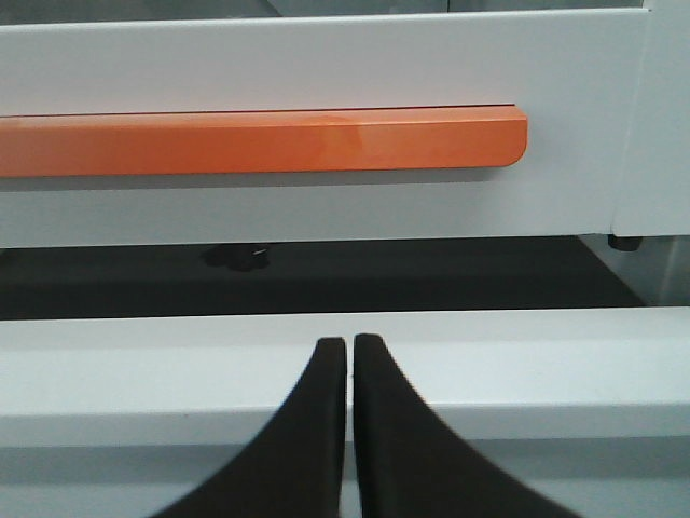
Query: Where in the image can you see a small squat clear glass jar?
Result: I don't see a small squat clear glass jar.
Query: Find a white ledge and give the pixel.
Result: x=259, y=372
